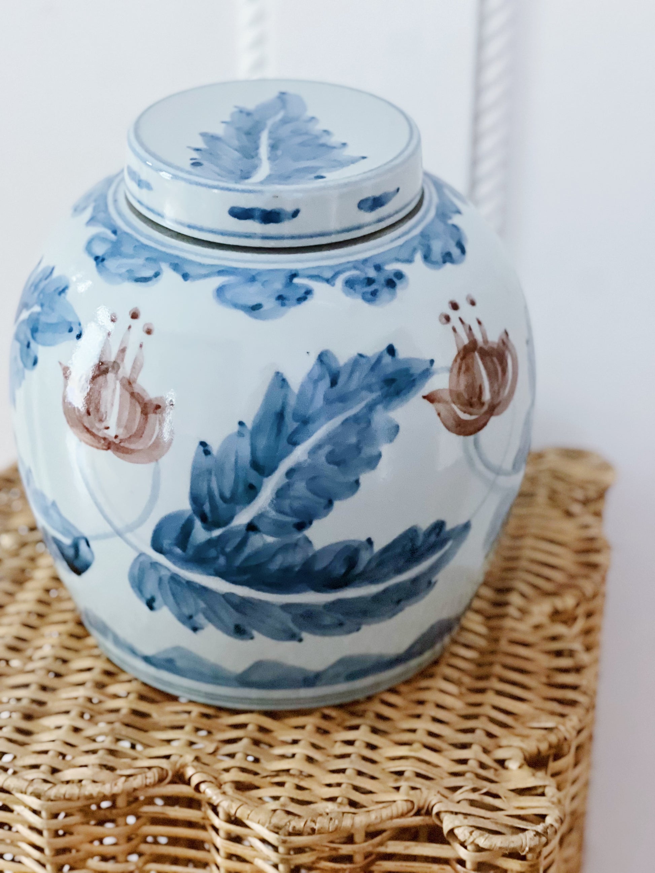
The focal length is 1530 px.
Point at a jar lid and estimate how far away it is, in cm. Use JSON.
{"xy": [274, 163], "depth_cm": 58.0}
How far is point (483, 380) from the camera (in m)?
0.582
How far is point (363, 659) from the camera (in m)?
0.621
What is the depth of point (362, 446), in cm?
55.4
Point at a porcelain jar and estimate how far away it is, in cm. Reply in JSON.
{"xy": [272, 399], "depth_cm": 54.7}
